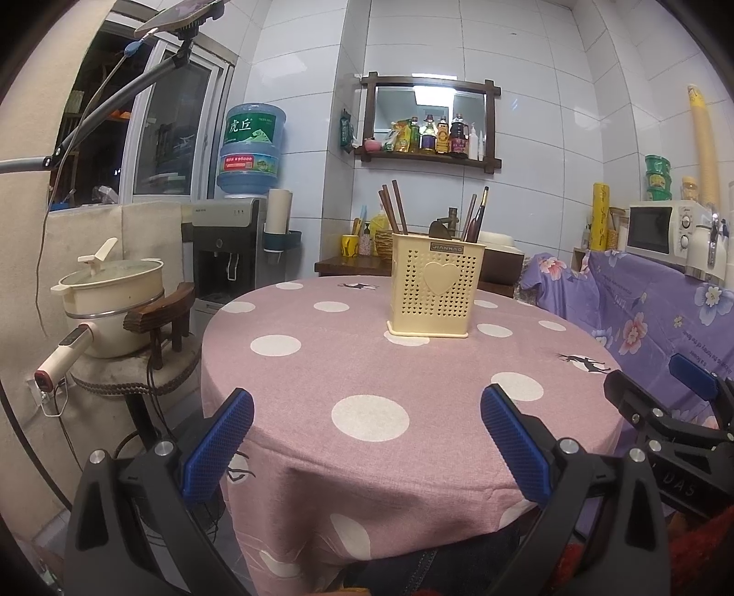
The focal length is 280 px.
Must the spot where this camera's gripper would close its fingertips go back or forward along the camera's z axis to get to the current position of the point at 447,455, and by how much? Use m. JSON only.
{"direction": "forward", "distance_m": 0.067}

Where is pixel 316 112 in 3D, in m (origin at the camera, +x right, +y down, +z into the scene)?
(-0.221, -0.856, 0.998)

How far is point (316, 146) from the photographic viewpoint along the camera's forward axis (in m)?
1.045

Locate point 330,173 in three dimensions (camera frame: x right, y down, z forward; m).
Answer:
(-0.162, -0.590, 1.131)

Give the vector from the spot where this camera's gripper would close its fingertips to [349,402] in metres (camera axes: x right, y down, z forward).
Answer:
(-0.017, 0.057, 0.132)

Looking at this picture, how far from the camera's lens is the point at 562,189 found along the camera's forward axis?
3.864 ft

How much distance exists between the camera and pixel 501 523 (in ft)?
0.495

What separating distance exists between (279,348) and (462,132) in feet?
4.432

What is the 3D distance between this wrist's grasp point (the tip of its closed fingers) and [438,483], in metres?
0.112

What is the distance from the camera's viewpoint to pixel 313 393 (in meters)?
0.273

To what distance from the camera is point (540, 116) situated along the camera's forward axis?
108.0 cm

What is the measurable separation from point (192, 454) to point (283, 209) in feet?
3.273

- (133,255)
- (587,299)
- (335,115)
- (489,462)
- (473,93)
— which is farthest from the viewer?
(473,93)

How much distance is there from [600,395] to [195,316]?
1317mm

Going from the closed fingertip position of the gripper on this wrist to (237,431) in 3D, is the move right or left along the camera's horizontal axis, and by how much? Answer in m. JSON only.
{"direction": "left", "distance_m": 0.049}

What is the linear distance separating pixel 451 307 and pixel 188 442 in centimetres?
41.1

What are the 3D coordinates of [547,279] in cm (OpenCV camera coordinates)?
(67.8, -10.8, 89.7)

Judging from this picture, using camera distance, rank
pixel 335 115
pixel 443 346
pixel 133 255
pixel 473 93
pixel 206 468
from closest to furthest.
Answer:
pixel 206 468 < pixel 443 346 < pixel 133 255 < pixel 335 115 < pixel 473 93

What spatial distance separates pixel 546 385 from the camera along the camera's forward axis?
301 millimetres

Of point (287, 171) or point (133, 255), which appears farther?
point (287, 171)

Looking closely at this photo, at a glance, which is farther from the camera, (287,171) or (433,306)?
(287,171)

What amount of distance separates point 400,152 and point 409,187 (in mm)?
199

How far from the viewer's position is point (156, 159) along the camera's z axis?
30.32 inches

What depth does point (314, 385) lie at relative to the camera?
0.286m

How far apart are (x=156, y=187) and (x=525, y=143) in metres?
1.780

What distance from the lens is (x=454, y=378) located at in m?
0.318
